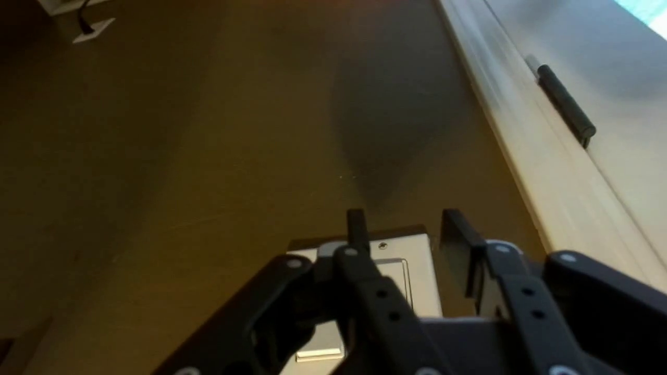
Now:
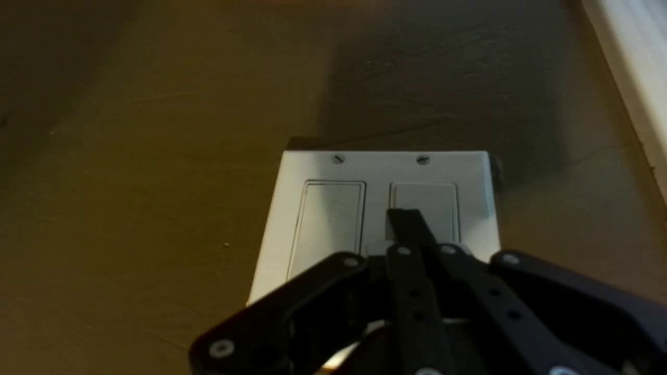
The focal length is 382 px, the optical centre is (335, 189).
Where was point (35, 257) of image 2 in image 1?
[111, 357]
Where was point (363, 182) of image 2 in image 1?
hidden
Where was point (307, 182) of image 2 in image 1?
hidden
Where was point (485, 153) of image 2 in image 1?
[425, 234]
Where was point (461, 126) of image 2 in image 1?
[409, 217]
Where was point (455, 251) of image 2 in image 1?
on the gripper
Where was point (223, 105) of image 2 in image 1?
[239, 223]
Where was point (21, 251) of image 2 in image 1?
[100, 354]
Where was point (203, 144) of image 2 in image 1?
[228, 254]
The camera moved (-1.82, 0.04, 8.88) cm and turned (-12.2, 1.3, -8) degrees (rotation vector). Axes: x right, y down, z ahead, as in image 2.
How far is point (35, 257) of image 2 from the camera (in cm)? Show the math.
Match in image 1: (111, 357)
Lens distortion: small
Without the rotation = (111, 357) rotated by (12.2, -1.3, 8) degrees = (98, 238)
Disparity in x = 98 − 35 = 63 px
Pixels from centre = 98 − 335 = -237 px
Depth = (focal length × move right − pixels from centre × move ahead) ÷ disparity = (382 × (-1.82) − (-237) × 8.88) ÷ 63 = (-695.24 − (-2104.56)) ÷ 63 = 1409.32 ÷ 63 = 22.4 cm
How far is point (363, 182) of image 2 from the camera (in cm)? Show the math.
Match in image 1: hidden, so can't triangulate
Estimated depth ≈ 19.4 cm
